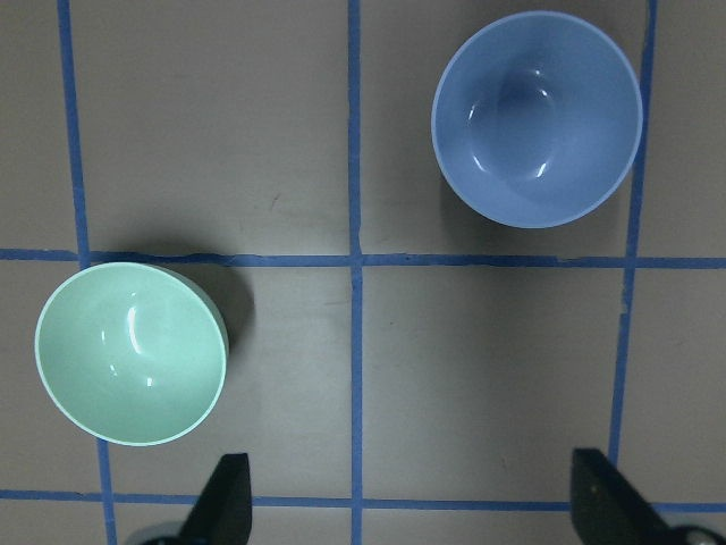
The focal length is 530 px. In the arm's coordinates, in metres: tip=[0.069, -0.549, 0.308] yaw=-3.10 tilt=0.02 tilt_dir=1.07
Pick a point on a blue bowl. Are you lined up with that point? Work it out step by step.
Blue bowl: pixel (538, 112)
Where the gripper would land: (385, 293)
Error right in the picture ≈ 0.126 m
Error up in the picture ≈ 0.150 m
Picture right, in the arm's axes = (cos(yaw), sin(yaw)) = (cos(-3.10), sin(-3.10)) = (-0.999, -0.042)
Picture up, in the arm's axes = (-sin(yaw), cos(yaw)) = (0.042, -0.999)
Move = error right · picture right + error up · picture up = 0.126 · (-0.999, -0.042) + 0.150 · (0.042, -0.999) = (-0.120, -0.155) m
New position = tip + move = (0.069, -0.549) + (-0.120, -0.155) = (-0.051, -0.704) m
Distance to move = √((-0.120)² + (-0.155)²) = 0.196 m
Lined up (within 0.02 m)? 0.196 ≥ 0.02, so no
